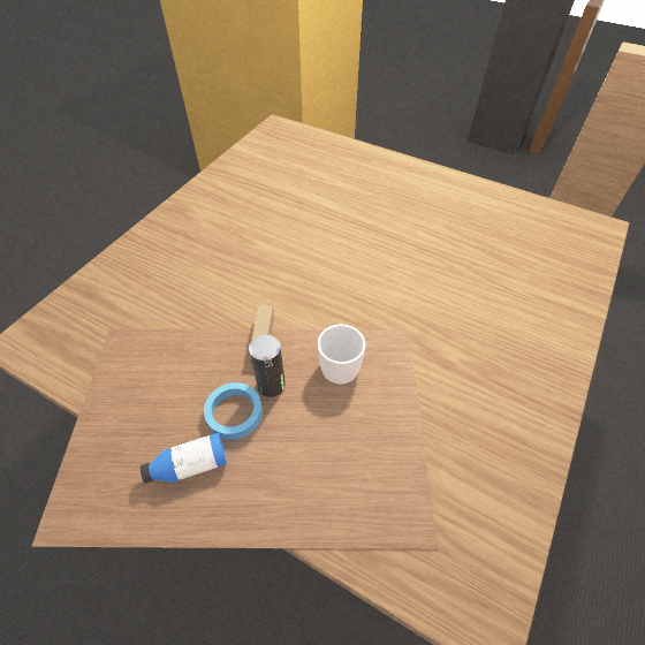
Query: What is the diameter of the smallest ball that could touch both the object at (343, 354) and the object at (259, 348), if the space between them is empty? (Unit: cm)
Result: ~7 cm
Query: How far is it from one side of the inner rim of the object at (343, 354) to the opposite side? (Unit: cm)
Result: ~8 cm
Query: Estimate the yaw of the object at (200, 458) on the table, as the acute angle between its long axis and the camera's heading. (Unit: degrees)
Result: ~70 degrees
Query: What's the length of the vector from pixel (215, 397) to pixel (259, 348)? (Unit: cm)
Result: ~15 cm
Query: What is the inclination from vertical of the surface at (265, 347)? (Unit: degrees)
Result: ~90 degrees
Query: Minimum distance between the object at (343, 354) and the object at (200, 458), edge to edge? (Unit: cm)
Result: ~22 cm
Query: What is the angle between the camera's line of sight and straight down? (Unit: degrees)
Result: ~38 degrees
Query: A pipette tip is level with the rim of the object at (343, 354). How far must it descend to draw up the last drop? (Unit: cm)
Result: ~8 cm
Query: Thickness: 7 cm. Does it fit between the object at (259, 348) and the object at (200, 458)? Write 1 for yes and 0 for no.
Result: 1
